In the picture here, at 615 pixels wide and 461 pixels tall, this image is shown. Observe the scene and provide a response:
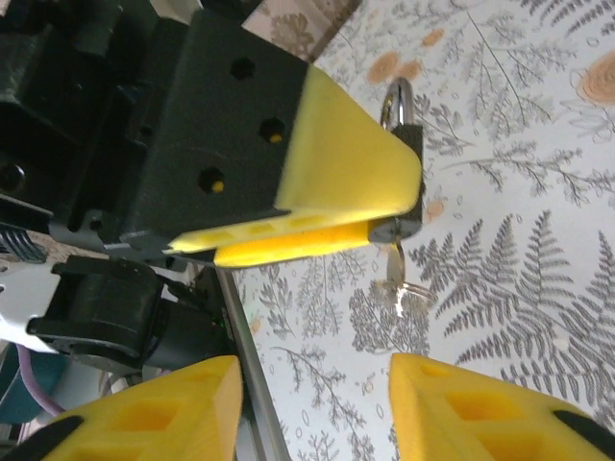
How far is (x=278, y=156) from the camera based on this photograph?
0.080 metres

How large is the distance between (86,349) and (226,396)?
254mm

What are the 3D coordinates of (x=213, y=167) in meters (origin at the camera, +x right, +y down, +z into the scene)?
(-0.021, -0.013, 0.080)

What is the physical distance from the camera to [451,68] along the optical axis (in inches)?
12.46

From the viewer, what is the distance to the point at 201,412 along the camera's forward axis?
65mm

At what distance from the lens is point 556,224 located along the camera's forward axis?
0.206 m

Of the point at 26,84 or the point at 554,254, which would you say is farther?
the point at 554,254

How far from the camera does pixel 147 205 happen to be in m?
0.078

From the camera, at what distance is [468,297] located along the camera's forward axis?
22.3cm

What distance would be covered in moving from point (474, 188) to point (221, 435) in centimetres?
23.0

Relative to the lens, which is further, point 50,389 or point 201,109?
point 50,389

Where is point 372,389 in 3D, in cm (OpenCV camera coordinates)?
(4.0, 10.3, 24.1)

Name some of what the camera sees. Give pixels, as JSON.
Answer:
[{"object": "thin wire ring", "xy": [411, 295]}, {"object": "key", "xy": [395, 260]}]

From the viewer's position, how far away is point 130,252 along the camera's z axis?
3.52 inches

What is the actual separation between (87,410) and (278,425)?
0.246 meters

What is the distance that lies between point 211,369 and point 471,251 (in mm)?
197

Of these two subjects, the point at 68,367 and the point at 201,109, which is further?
the point at 68,367

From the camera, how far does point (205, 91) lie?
0.084 meters
